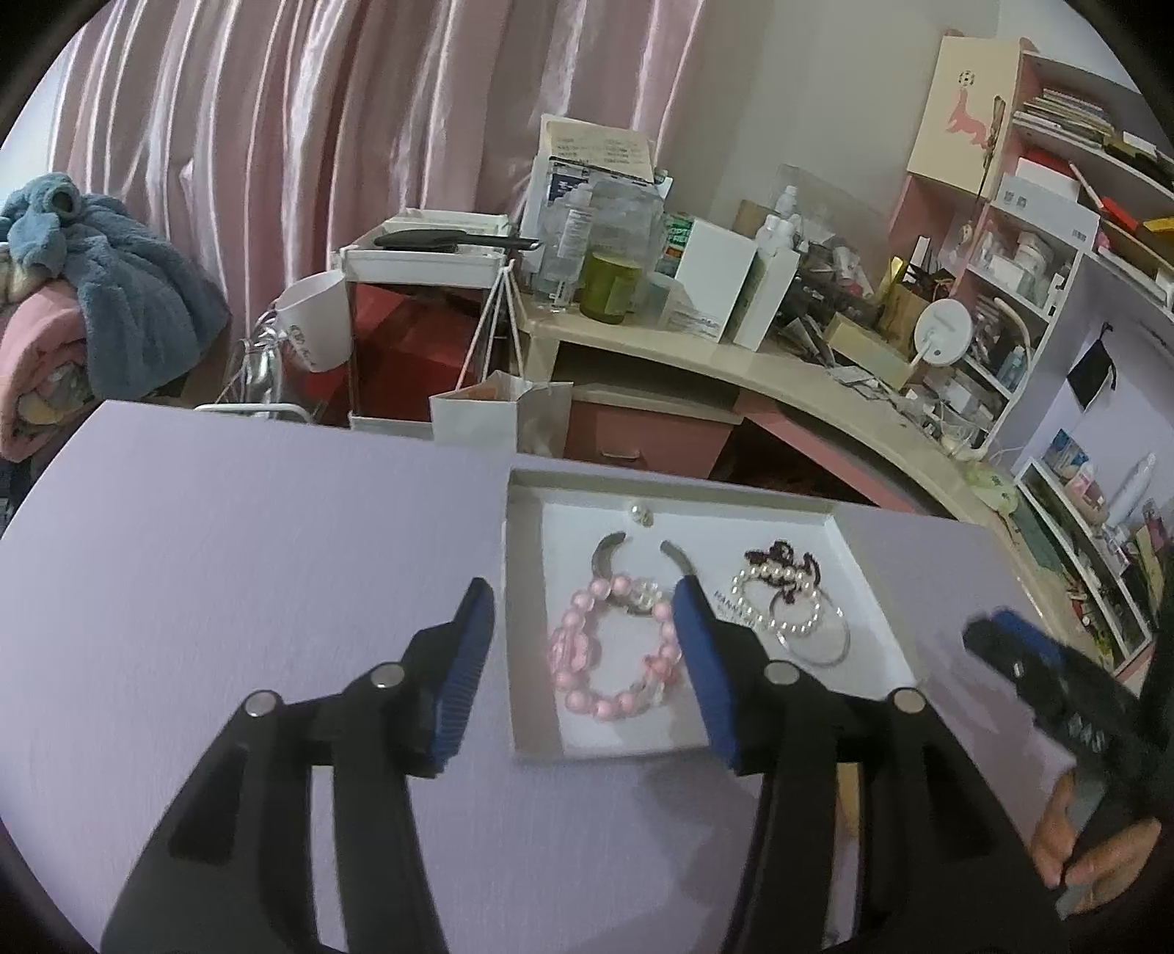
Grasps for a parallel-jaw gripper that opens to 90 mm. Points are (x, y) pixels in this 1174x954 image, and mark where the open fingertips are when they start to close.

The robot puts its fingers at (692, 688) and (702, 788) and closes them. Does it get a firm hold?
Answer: No

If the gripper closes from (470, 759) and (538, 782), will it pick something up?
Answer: No

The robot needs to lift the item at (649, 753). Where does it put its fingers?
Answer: [[597, 787], [608, 730]]

